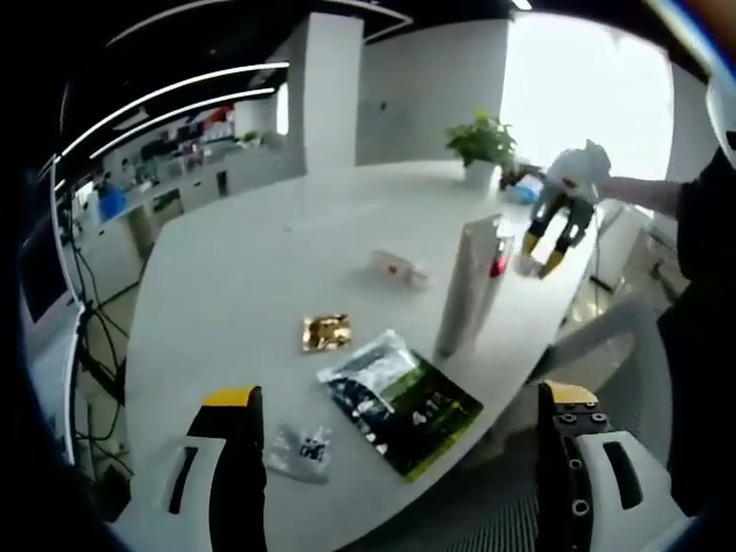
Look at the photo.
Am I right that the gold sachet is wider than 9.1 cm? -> no
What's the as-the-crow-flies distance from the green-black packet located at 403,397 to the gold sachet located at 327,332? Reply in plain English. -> The Euclidean distance from the green-black packet to the gold sachet measures 13.6 cm.
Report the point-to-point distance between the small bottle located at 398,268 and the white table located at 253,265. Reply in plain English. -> As the crow flies, the small bottle to the white table is 29.4 cm.
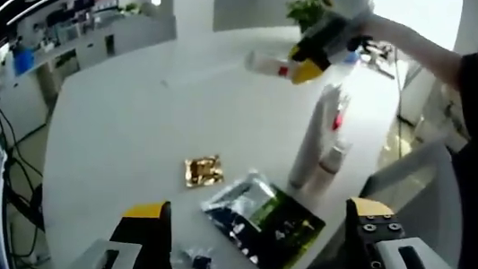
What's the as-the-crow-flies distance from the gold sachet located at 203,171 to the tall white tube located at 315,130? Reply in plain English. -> The Euclidean distance from the gold sachet located at 203,171 to the tall white tube measures 20.7 cm.
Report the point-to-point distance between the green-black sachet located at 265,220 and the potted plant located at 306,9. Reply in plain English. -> As the crow flies, the green-black sachet located at 265,220 to the potted plant is 106.2 cm.
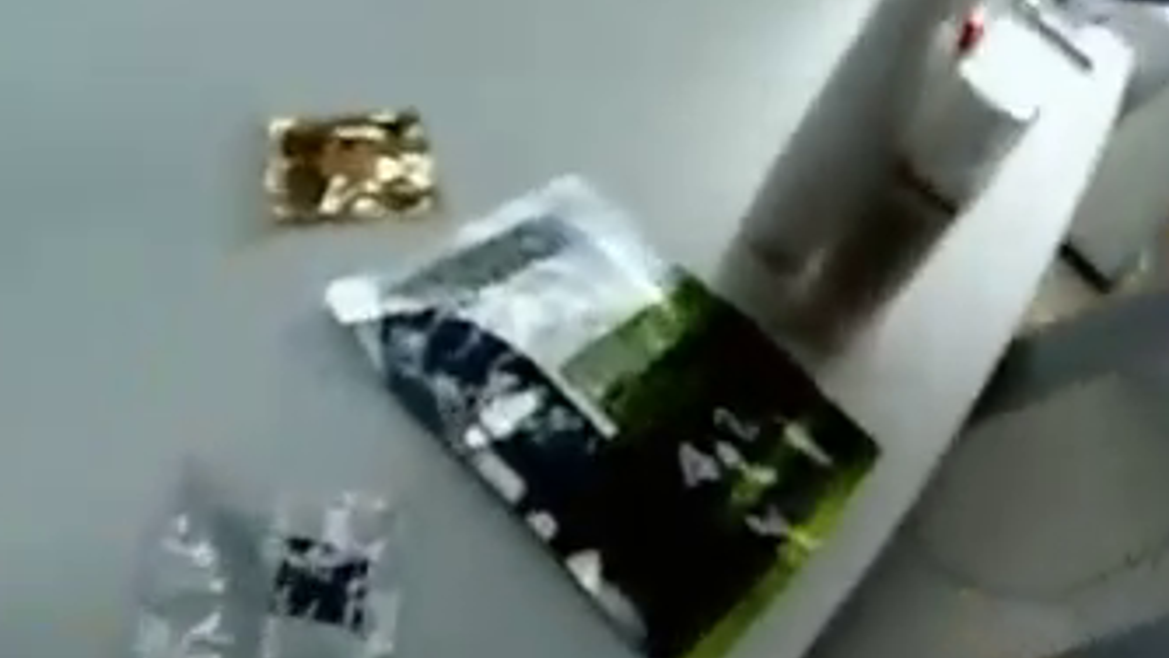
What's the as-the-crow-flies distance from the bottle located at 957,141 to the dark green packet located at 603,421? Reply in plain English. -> The Euclidean distance from the bottle to the dark green packet measures 13.9 cm.
